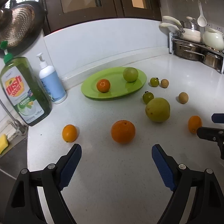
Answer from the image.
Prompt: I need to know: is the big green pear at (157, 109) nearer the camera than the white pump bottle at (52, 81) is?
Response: yep

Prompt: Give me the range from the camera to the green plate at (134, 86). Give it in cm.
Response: approx. 30.1 cm

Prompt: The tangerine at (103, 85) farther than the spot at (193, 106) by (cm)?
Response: approx. 8.4 cm

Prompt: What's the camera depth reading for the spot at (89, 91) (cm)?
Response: approx. 31.8 cm

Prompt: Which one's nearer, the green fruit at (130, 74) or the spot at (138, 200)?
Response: the spot at (138, 200)

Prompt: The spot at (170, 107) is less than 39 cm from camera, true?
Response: yep

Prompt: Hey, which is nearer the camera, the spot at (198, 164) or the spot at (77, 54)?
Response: the spot at (198, 164)

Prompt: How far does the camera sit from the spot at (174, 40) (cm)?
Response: approx. 49.4 cm

